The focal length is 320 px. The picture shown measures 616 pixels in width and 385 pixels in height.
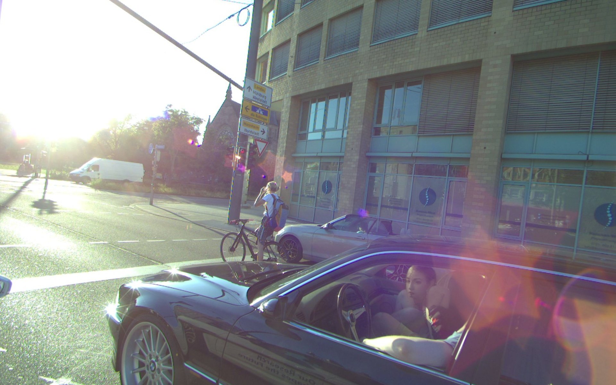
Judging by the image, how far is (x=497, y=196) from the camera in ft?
36.7

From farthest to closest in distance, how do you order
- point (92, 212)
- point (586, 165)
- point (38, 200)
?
point (38, 200) → point (92, 212) → point (586, 165)

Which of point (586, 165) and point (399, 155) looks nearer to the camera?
point (586, 165)

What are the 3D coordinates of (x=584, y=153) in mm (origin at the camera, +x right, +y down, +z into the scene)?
(8658, -1445, 9980)

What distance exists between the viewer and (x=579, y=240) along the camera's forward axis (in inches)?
392

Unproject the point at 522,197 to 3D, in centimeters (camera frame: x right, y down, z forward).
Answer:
(733, -11, 1090)

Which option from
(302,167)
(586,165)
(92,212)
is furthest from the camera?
(302,167)

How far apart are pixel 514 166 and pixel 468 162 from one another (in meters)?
1.50

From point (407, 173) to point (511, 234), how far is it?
5.81 meters

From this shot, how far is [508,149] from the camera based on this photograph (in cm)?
1118

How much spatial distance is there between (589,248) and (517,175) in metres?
4.14

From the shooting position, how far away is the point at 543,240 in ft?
34.5

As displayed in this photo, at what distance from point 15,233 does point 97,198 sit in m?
13.2

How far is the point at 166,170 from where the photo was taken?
63.8 m

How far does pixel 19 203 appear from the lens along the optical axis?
11704mm

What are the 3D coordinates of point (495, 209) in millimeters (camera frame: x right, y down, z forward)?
(6583, 276, 11176)

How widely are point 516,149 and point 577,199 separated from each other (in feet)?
7.67

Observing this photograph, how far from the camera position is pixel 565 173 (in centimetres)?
1120

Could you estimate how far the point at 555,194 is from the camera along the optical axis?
10.4 meters

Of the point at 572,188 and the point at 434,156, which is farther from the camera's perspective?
the point at 434,156

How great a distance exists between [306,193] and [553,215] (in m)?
11.1

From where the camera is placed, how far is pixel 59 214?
1036 centimetres

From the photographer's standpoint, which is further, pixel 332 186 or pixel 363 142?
pixel 332 186
